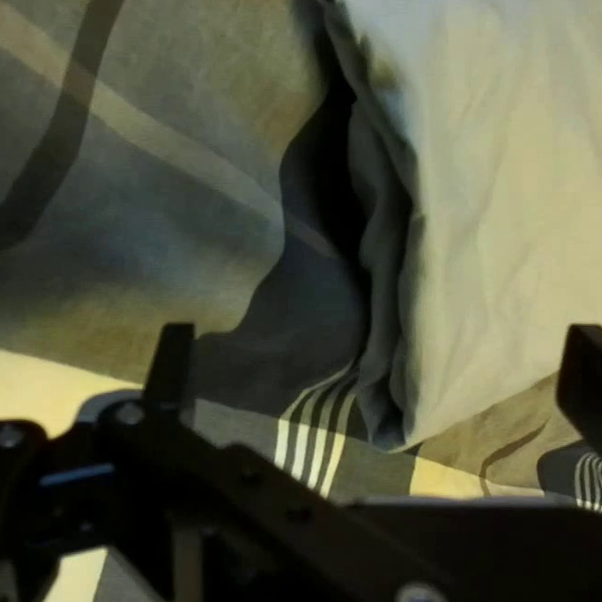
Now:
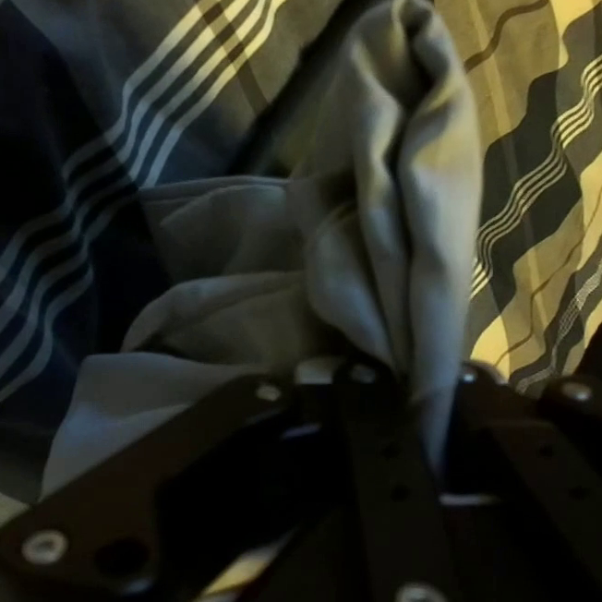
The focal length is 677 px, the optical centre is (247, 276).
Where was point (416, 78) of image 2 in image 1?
moved
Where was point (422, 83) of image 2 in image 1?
moved
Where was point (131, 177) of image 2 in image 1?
hidden
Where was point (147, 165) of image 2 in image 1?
hidden
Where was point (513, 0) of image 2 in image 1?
out of view
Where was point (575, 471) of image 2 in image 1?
on the gripper
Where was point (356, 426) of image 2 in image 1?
on the gripper
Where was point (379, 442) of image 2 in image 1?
on the gripper
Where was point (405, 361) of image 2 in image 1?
on the gripper
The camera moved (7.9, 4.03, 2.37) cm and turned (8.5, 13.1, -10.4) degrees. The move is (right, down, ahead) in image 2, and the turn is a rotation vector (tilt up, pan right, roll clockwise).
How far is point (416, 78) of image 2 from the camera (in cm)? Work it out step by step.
Match in image 1: it moved, so can't triangulate
Estimated depth ≈ 12.4 cm
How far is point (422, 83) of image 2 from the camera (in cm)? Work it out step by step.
Match in image 1: it moved, so can't triangulate
Estimated depth ≈ 12.4 cm
